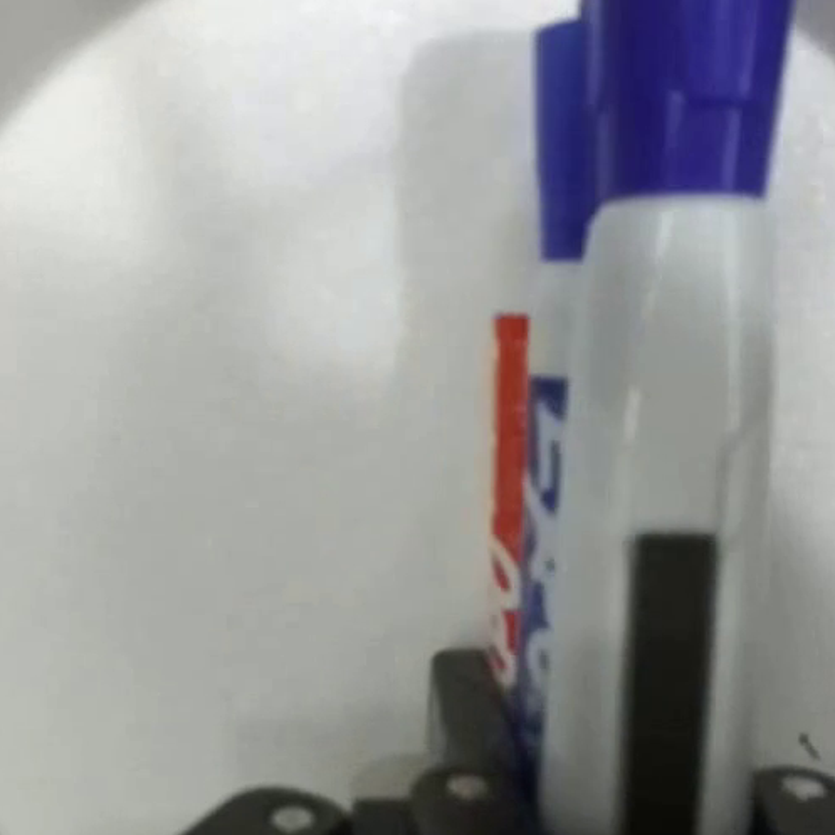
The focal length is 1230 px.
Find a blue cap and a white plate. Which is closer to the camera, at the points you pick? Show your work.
Blue cap: at (689, 22), depth ≈ 10.9 cm
White plate: at (32, 261), depth ≈ 16.0 cm
Depths: 10.9 < 16.0
Closer to the camera: blue cap
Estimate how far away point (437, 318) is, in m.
0.161
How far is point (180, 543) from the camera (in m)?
0.171
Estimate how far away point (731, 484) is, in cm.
11.5
